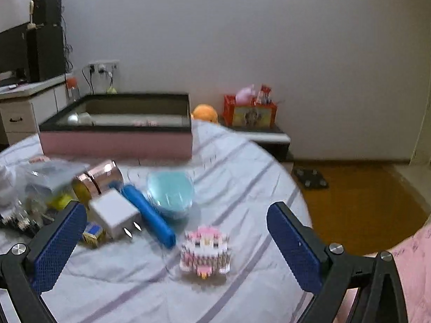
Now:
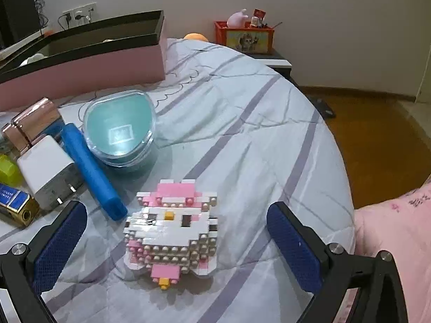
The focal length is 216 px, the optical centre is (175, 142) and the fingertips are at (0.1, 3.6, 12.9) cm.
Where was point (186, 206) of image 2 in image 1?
[214, 238]
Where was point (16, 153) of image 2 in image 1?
[80, 194]
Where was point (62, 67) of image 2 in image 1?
[113, 136]
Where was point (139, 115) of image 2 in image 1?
[184, 187]
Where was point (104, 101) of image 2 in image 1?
[159, 174]
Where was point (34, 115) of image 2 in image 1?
[105, 174]
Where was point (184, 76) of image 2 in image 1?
[206, 158]
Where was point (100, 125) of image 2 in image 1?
[159, 190]
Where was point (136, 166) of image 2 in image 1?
[182, 217]
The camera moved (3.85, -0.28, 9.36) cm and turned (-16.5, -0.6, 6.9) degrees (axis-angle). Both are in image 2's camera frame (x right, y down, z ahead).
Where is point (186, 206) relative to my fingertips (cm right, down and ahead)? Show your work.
In image 1: (214, 238)
Lens distortion: too large to triangulate
Depth ≈ 10.3 cm
Right of the camera = (x - centre x) × depth / focal length = (186 - 175) × 10.3 / 216 = 0.5 cm
Down from the camera = (y - centre y) × depth / focal length = (206 - 142) × 10.3 / 216 = 3.1 cm
From the fingertips = (right, down, depth) - fingertips = (0.5, 3.1, 10.3) - (0.1, 3.6, 12.9) = (0.4, -0.5, -2.6) cm
Would closing now pinch that exact spot? maybe
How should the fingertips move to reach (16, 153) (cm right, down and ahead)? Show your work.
In image 1: (80, 194)
Lens distortion: too large to triangulate
Depth ≈ 15.0 cm
Right of the camera ≈ -13.8 cm
Down from the camera ≈ 1.0 cm
From the fingertips = (right, down, depth) - fingertips = (-13.8, 1.0, 15.0) - (0.1, 3.6, 12.9) = (-13.9, -2.6, 2.1) cm
Would closing now pinch that exact spot? no
